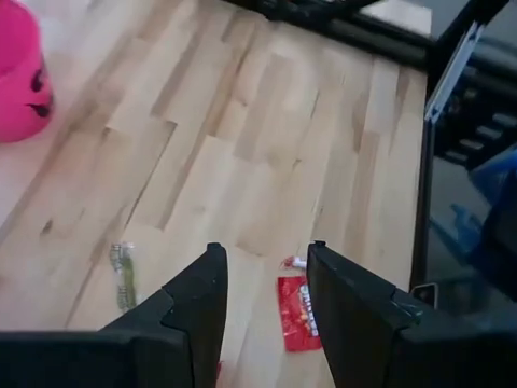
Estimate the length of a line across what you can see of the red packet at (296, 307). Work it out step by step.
Real size ≈ 8.2 cm
Endpoints: (291, 277), (304, 350)
Size in the image = √((304 - 291)² + (350 - 277)²) = 74 px
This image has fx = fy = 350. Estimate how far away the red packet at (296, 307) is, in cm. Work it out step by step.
Depth = focal length · real size / size in the image = 350 · 8.2 / 74 = 38.8 cm
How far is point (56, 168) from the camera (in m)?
0.439
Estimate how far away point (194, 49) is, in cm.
55.9
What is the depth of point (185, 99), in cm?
51.5
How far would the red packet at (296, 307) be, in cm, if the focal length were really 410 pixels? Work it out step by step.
Depth = focal length · real size / size in the image = 410 · 8.2 / 74 = 45.4 cm
